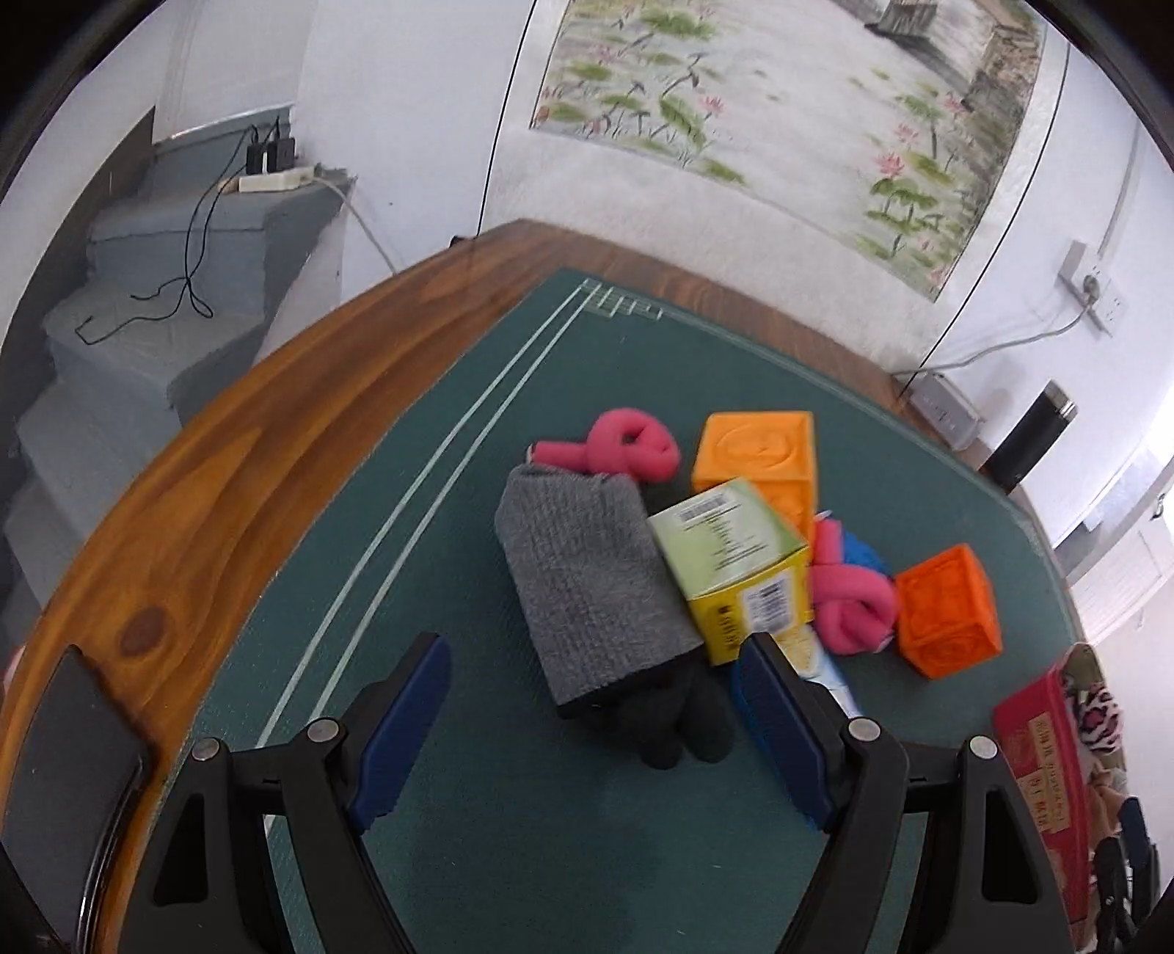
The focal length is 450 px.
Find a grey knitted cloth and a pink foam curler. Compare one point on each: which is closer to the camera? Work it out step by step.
Grey knitted cloth: at (605, 610), depth ≈ 14.1 cm
Pink foam curler: at (629, 442), depth ≈ 23.3 cm
Compare the depths: 14.1 < 23.3
Closer: grey knitted cloth
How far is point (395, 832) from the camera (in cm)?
11.0
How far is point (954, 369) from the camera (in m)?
0.533
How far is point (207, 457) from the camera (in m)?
0.175
